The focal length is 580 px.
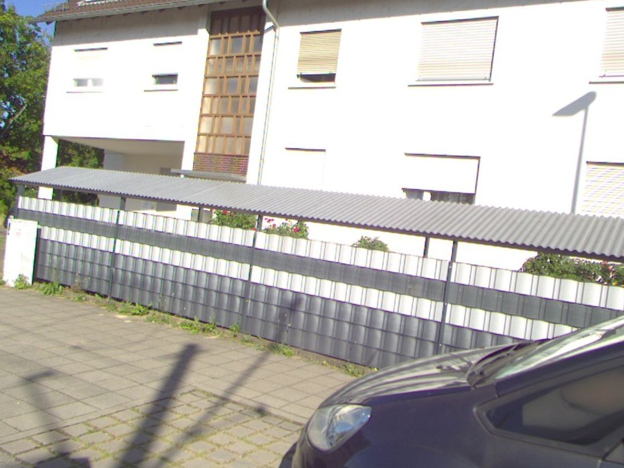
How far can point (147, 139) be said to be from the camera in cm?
1716

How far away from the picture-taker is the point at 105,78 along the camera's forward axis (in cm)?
1837

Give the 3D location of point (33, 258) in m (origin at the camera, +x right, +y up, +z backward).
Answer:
(-4.28, -0.37, -9.28)

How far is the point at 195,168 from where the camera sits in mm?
15917

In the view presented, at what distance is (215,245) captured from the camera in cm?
745

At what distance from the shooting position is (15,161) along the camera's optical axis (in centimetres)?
6060

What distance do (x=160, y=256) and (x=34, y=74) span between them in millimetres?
28214

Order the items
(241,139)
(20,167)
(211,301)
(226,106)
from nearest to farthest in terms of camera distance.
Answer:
1. (211,301)
2. (241,139)
3. (226,106)
4. (20,167)

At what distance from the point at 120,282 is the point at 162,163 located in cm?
1314

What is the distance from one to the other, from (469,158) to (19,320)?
27.9ft

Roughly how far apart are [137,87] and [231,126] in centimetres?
314

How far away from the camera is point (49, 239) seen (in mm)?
9363

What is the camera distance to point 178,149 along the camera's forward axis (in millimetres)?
18258

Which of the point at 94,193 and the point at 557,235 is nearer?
the point at 557,235

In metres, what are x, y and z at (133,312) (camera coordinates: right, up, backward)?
(-2.37, -1.02, -7.90)

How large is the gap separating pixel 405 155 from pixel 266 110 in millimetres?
4037

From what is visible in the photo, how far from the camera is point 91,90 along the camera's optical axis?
18.9 meters

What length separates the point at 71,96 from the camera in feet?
63.1

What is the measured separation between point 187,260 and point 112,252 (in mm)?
1508

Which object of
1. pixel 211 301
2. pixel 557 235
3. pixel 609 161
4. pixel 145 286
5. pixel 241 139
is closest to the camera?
pixel 557 235

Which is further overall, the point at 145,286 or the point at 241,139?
the point at 241,139

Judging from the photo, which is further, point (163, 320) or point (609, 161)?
point (609, 161)

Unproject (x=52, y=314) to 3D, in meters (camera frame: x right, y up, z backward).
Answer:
(-3.32, -1.01, -7.66)
